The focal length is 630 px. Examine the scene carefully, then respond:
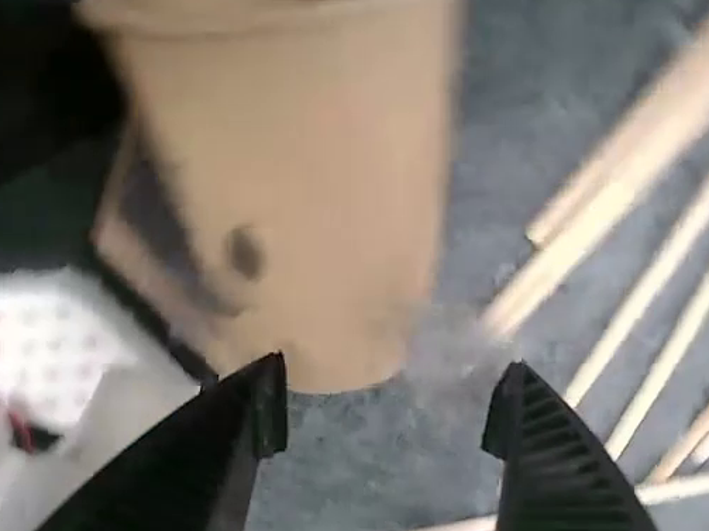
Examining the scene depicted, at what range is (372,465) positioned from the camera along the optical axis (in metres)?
0.225

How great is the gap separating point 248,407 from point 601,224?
0.129m

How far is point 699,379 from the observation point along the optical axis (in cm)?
22.6

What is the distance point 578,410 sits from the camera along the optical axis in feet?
0.733

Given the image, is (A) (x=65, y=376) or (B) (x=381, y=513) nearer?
(A) (x=65, y=376)

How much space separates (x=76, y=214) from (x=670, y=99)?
17.0 cm

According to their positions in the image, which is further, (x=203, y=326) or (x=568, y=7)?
(x=203, y=326)

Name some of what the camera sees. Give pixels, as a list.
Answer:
- tan paper cup (289, 161)

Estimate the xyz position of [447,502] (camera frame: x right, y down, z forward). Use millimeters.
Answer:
(34, 87, 234)

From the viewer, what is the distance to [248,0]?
15.7 cm

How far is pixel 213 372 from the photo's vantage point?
20.4 cm

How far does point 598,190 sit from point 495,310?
4.7cm

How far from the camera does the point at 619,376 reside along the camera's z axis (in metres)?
0.220

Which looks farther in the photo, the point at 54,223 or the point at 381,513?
the point at 381,513

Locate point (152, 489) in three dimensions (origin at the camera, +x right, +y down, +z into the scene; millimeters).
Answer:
(-30, 33, 92)

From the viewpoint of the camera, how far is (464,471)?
0.229m

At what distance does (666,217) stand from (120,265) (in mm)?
165

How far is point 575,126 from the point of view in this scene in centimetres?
18.3
